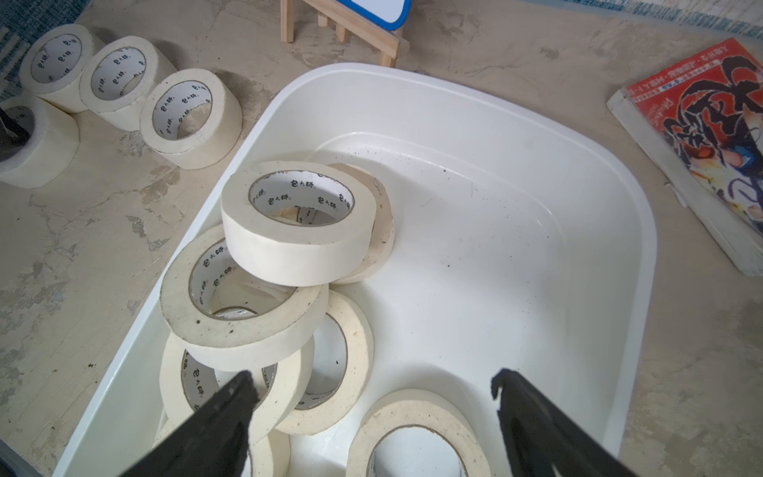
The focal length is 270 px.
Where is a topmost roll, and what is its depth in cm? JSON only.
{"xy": [297, 248], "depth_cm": 17.5}
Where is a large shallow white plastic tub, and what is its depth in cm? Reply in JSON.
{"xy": [516, 248], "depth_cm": 28.3}
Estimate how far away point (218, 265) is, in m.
0.229
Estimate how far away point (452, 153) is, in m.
0.298
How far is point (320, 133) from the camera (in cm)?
30.9
